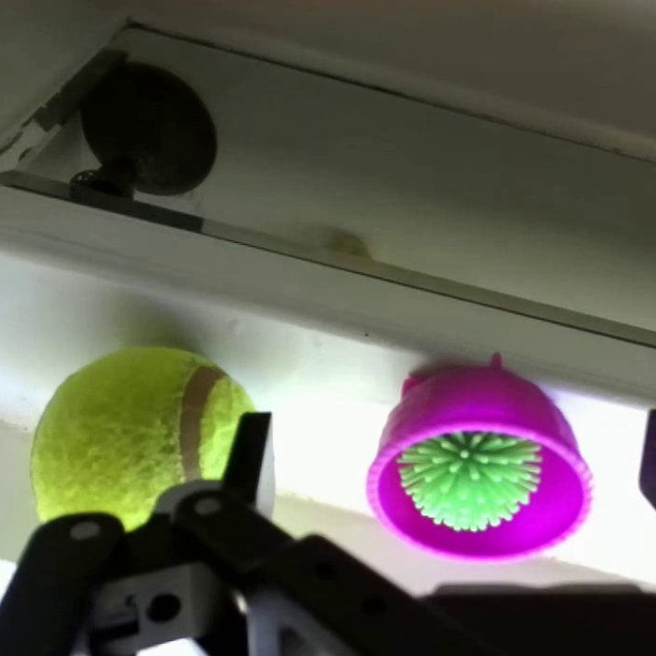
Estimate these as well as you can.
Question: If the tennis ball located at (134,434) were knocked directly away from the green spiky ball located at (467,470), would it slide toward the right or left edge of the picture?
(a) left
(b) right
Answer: a

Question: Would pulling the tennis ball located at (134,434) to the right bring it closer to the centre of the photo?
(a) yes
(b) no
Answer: a

